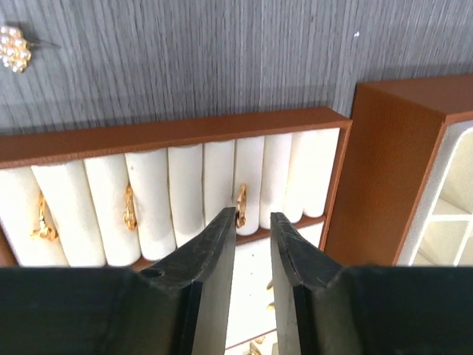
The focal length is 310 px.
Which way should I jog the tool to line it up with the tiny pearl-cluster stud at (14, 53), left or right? From what I can see, left.
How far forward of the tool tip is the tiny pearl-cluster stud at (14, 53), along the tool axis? Approximately 0.4 inches.
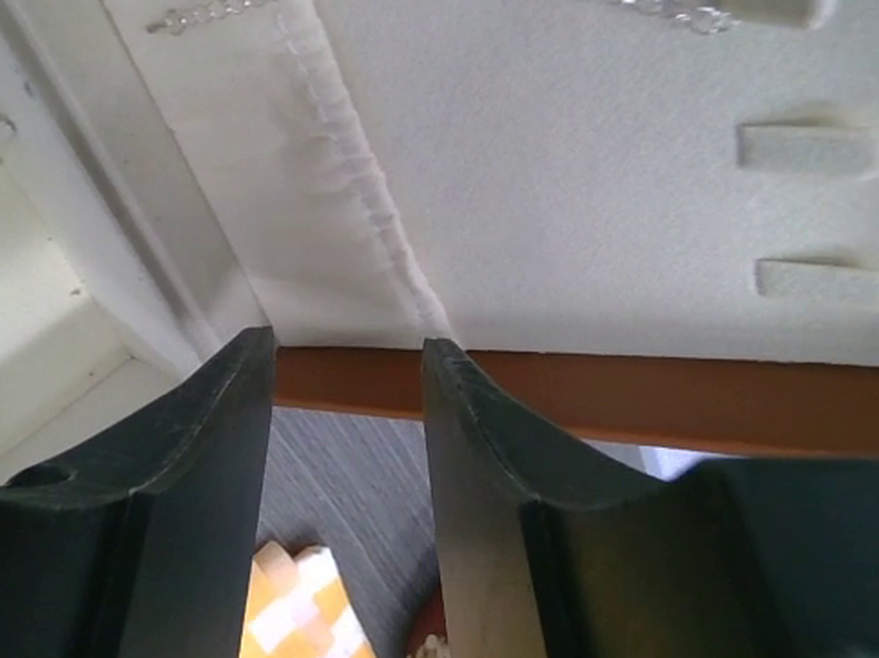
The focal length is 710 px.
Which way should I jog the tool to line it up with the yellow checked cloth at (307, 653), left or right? From what I can see, left.
